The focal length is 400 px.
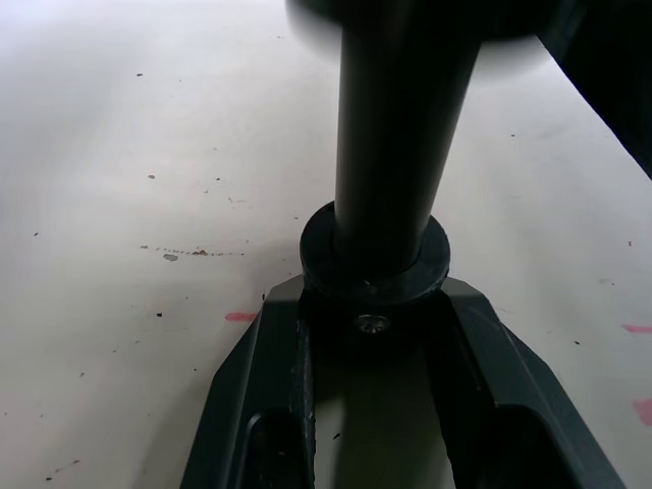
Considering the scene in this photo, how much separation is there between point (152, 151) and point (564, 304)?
14.1 cm

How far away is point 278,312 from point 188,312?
38 millimetres

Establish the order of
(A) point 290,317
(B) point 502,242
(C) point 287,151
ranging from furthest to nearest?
1. (C) point 287,151
2. (B) point 502,242
3. (A) point 290,317

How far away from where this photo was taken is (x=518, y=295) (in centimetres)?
10.6

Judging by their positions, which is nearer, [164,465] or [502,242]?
[164,465]

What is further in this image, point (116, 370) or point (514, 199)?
point (514, 199)

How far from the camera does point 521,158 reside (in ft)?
0.484

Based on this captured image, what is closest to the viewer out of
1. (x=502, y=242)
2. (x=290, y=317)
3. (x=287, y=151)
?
(x=290, y=317)

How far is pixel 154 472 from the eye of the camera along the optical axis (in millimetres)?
77

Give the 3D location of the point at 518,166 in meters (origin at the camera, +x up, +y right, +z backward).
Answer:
(0.027, 0.069, -0.144)

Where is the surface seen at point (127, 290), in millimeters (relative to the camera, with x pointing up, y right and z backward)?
(-13, -53, -106)

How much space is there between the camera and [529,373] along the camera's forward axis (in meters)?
0.062

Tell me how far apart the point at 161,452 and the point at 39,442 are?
25 mm

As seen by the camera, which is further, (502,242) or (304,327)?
(502,242)

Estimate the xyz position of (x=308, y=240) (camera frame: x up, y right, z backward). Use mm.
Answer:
(0, -4, -81)

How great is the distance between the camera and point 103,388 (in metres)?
0.088

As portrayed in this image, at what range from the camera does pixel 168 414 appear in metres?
0.084

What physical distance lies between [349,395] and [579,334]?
0.060 metres

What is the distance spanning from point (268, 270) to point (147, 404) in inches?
1.69

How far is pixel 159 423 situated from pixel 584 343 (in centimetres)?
9.9

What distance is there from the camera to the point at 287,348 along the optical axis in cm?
6.6

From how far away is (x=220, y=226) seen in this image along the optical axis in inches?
4.77

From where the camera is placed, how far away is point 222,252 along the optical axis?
114 mm
